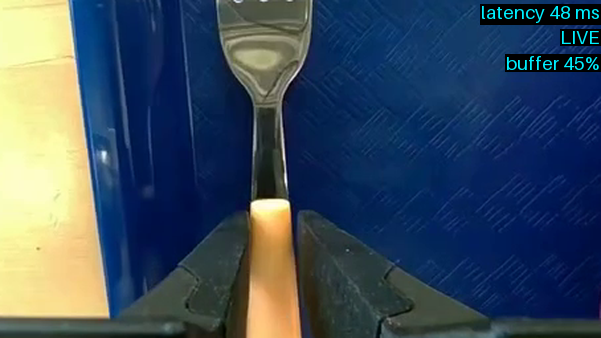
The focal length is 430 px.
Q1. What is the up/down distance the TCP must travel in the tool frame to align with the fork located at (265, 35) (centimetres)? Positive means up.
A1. 4.7

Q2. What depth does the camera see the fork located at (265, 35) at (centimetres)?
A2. 10.7

